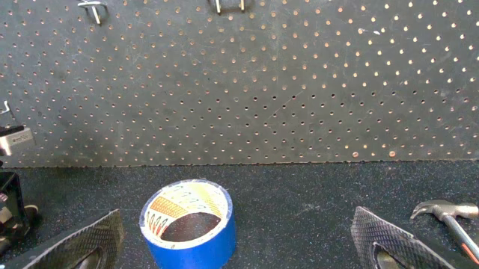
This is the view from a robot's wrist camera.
to point at the tape roll seen at (187, 220) how must the gripper move in left right and up down
Answer in inches. Use a full sentence. -> Lining up the fingers on the tape roll seen at (187, 220) means moving them 2.5 inches left and 6.0 inches down.
How far does the arm still need to advance before the fingertips are even with the hammer seen at (439, 208) in inches? Use a full sentence. -> Along the gripper's pointing direction, the hammer seen at (439, 208) lies ahead of the fingertips by 5.0 inches.
Should the end effector go left or right so it's aligned with the hammer seen at (439, 208)? Use a full sentence. -> From the hand's current position, the hammer seen at (439, 208) is to the right.
Report the distance the tape roll seen at (187, 220) lies ahead of the fingertips along the gripper's heading. Answer in inches. Use a full sentence. -> The tape roll seen at (187, 220) lies ahead of the gripper tips, along the gripper axis, by 5.4 inches.
